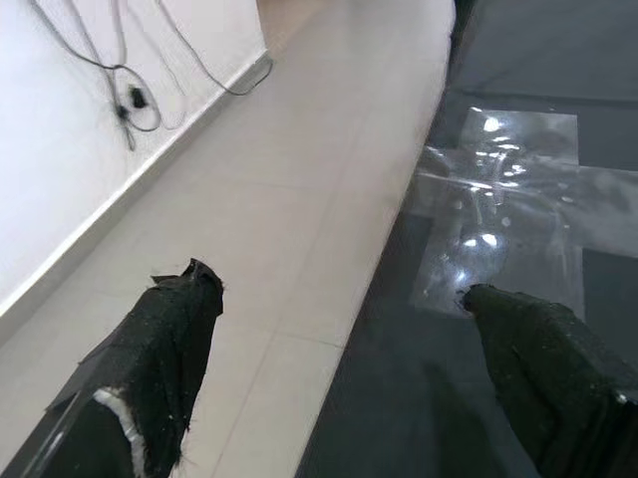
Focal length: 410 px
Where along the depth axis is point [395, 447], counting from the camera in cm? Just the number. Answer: 13.7
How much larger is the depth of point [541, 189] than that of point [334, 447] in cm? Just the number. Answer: 7.5
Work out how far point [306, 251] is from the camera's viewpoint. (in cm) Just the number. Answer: 99.9
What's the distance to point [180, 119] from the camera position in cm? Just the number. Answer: 134.2
